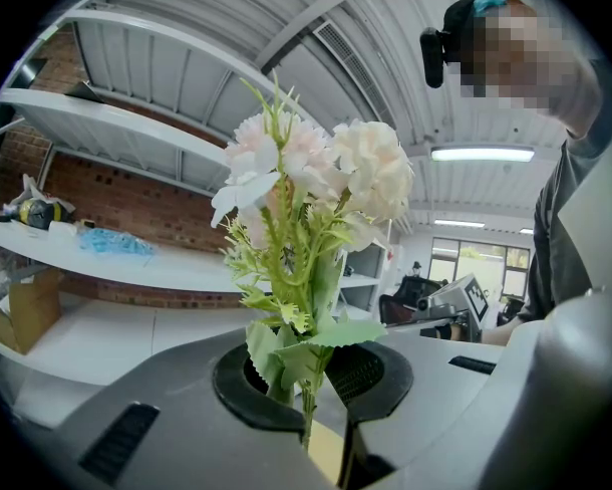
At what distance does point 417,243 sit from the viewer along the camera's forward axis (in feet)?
12.730

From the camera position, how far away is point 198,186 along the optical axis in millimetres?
787

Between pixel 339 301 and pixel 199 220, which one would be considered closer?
pixel 199 220

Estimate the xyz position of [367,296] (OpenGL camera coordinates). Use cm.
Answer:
(78.1, -65.6, -179.7)

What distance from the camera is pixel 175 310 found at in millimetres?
779

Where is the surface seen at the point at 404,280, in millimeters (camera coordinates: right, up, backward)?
(682, -248, -932)

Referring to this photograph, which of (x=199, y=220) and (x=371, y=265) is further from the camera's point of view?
(x=371, y=265)

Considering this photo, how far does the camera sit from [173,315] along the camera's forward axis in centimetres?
72.1

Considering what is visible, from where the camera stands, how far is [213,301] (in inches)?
40.35

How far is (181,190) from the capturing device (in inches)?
31.36

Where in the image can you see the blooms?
(312, 177)

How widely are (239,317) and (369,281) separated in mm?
1238

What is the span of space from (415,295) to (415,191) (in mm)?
2800

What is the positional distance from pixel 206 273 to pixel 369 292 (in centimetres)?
183.0

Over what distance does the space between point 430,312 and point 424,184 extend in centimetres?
318.8

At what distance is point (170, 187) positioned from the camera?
29.21 inches

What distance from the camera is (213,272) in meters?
0.507

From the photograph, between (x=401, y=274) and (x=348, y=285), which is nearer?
(x=348, y=285)
